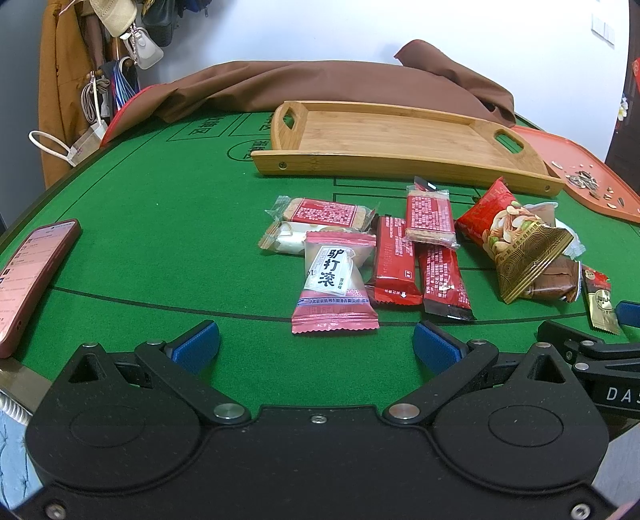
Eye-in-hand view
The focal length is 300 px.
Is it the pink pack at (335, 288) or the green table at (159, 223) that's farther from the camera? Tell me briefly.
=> Looks like the green table.
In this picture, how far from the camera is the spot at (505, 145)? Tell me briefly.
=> It's roughly 39.0 cm from the lens.
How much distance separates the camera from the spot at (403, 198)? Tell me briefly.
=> It's about 27.1 cm away.
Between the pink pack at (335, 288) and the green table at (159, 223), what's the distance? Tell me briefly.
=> I get 17.6 cm.
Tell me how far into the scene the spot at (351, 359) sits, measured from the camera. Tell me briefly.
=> I'd estimate 14.7 cm.
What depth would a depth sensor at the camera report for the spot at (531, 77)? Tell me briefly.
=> 78.8 cm, roughly.
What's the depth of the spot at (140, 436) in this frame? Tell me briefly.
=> Depth: 4.5 cm.
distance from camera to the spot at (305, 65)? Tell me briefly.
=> That's 48.5 cm.
